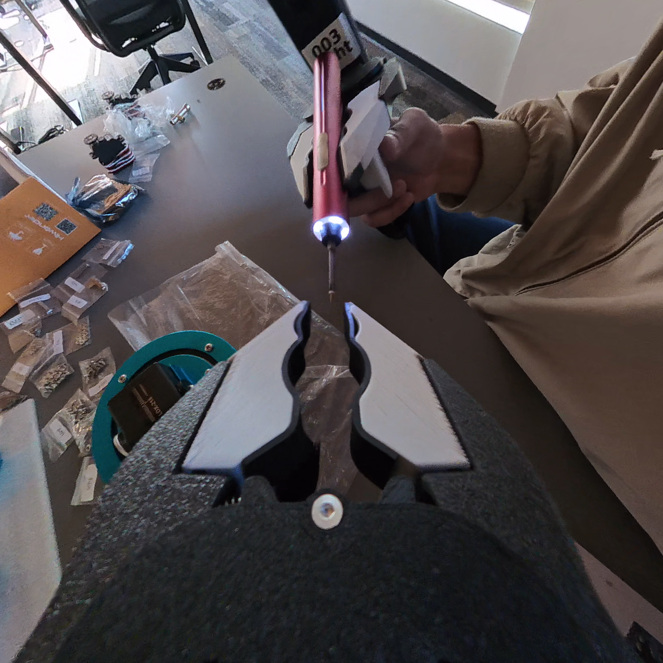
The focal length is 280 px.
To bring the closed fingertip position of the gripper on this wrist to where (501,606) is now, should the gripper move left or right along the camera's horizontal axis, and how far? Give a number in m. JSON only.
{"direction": "right", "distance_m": 0.025}

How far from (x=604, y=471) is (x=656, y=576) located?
71 millimetres

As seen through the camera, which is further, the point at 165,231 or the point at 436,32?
the point at 436,32

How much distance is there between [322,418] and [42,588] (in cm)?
26.7

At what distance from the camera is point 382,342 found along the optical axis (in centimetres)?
10.4

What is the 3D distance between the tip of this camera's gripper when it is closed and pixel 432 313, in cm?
16.6

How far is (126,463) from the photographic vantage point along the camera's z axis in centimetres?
6.3

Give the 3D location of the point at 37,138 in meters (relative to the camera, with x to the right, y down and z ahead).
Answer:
(-2.114, -1.389, 2.000)

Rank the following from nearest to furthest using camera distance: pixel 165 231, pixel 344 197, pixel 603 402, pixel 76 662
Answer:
pixel 76 662 → pixel 344 197 → pixel 603 402 → pixel 165 231

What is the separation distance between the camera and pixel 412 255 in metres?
0.313

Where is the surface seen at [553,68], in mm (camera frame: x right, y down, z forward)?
(835, -989, 1047)

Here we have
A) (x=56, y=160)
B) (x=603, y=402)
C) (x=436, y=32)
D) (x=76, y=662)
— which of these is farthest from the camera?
(x=436, y=32)

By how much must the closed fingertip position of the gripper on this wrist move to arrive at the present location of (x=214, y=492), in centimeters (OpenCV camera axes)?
(-2.4, 4.8, -9.5)

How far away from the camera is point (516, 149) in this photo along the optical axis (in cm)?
28.5

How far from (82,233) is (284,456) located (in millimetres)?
470

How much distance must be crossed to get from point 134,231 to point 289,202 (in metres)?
0.221

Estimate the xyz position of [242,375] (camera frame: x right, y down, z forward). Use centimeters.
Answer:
(-2.8, 1.4, 8.8)

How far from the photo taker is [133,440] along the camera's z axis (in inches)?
6.69

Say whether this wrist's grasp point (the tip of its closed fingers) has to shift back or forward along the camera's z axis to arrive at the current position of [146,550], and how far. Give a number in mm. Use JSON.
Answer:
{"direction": "back", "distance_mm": 106}

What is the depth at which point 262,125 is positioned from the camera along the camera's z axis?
441 mm

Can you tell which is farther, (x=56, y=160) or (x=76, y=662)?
(x=56, y=160)

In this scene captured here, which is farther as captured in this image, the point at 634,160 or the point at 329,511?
the point at 634,160

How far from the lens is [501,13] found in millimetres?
1183

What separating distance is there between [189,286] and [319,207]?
24.3 centimetres

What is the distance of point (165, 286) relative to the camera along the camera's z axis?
330 millimetres

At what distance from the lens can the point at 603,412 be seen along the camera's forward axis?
20.0 centimetres

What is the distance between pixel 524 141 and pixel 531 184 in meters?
0.044
